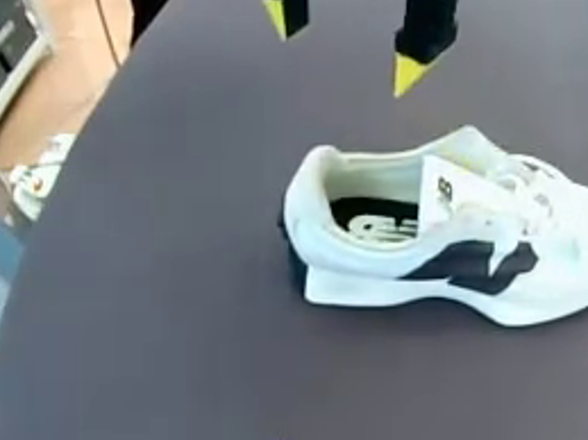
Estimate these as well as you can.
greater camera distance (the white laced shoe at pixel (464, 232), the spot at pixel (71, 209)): spot at pixel (71, 209)
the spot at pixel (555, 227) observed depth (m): 0.294
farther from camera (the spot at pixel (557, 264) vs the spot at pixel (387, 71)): spot at pixel (387, 71)
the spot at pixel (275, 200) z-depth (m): 0.429
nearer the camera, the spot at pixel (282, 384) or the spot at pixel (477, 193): spot at pixel (477, 193)
